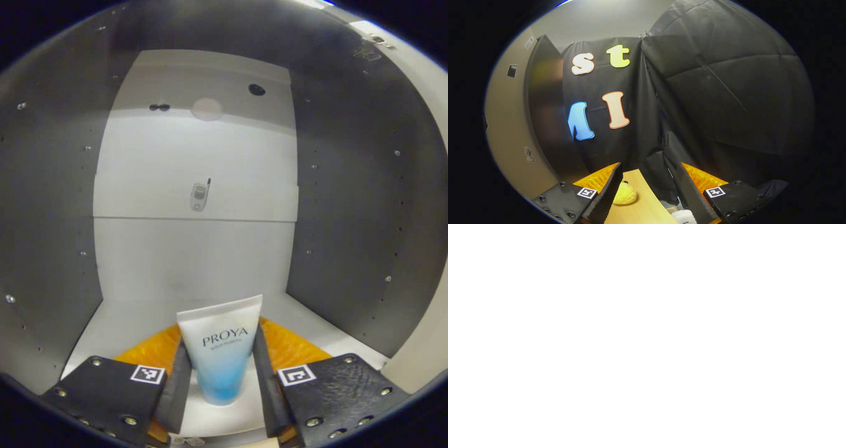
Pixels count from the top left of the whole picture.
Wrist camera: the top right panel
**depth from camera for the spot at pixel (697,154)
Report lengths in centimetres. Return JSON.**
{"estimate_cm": 57.9}

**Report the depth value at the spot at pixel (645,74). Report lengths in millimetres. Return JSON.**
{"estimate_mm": 905}

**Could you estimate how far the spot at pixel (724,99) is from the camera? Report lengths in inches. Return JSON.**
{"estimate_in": 13.4}

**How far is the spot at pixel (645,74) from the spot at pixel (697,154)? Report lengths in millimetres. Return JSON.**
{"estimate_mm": 789}

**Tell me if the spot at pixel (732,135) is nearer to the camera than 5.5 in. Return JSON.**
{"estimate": false}

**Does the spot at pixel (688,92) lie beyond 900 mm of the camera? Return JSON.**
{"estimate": false}

